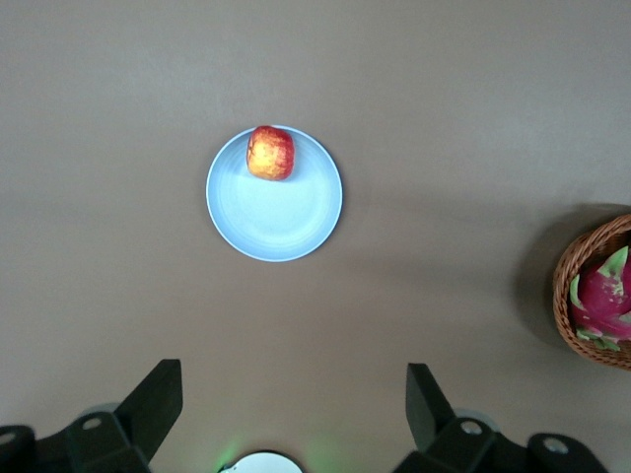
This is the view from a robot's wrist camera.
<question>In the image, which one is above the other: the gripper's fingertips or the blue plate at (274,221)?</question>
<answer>the blue plate at (274,221)</answer>
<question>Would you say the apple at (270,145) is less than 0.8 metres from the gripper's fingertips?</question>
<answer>yes</answer>
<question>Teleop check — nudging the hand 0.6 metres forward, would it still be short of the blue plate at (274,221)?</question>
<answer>no</answer>
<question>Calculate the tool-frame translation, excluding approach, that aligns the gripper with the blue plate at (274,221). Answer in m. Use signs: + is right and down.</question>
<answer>[-0.059, -0.055]</answer>
